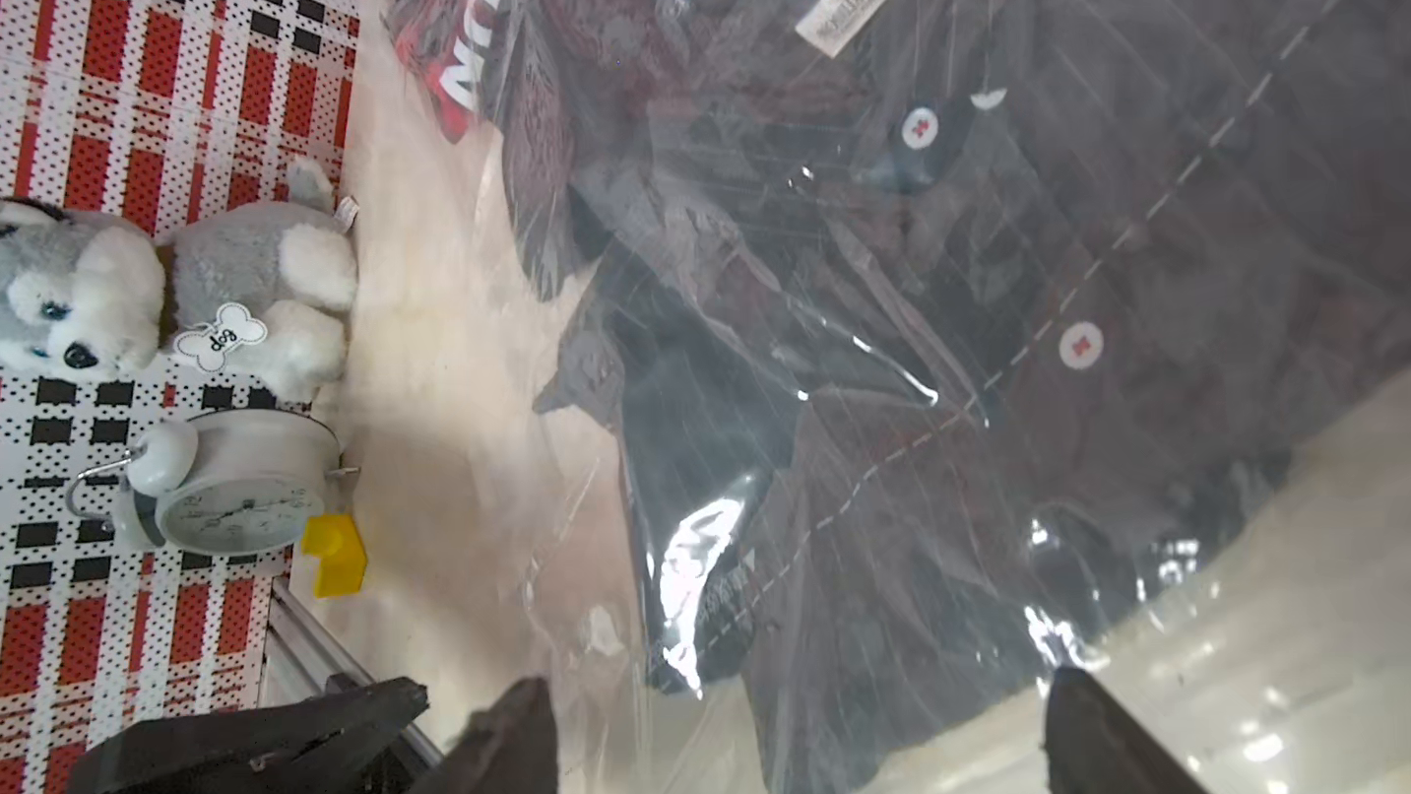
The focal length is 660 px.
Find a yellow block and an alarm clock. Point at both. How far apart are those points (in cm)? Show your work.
Yellow block: pixel (335, 556), depth ≈ 50.5 cm
Alarm clock: pixel (241, 487), depth ≈ 48.4 cm
Gap in the image plane ≈ 7.6 cm
Depth gap = 50.5 - 48.4 = 2.1 cm
Distance = sqrt(gap in the image plane^2 + depth gap^2) = sqrt(7.6^2 + 2.1^2) = 7.9 cm
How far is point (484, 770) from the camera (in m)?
0.079
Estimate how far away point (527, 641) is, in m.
0.353
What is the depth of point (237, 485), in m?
0.481
